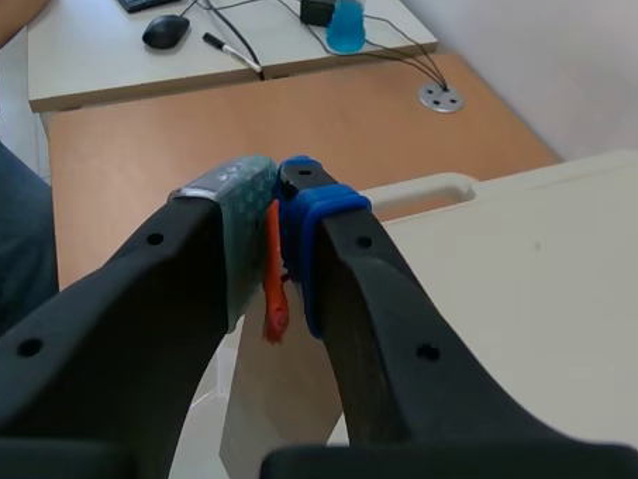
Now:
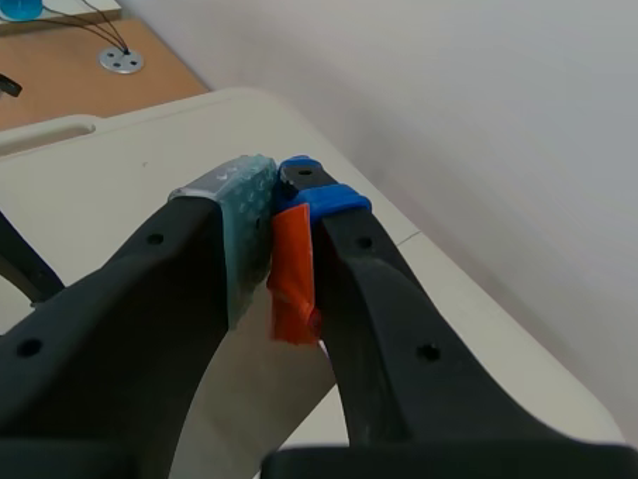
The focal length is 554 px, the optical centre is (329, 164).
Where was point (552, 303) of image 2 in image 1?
out of view
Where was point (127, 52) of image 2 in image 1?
[446, 89]
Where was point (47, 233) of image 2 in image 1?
hidden
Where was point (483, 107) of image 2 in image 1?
out of view
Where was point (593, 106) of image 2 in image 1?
out of view
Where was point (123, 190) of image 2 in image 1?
[516, 282]
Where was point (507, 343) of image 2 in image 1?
out of view
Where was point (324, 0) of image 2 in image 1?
out of view
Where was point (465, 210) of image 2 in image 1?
out of view
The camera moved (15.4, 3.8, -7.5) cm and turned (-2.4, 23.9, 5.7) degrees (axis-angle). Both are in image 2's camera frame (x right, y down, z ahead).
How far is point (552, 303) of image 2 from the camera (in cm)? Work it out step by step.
Same point in image 1: out of view, so can't triangulate
Estimated depth ≈ 64.7 cm
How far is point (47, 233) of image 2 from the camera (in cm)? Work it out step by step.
Same point in image 1: hidden, so can't triangulate
Estimated depth ≈ 43.9 cm
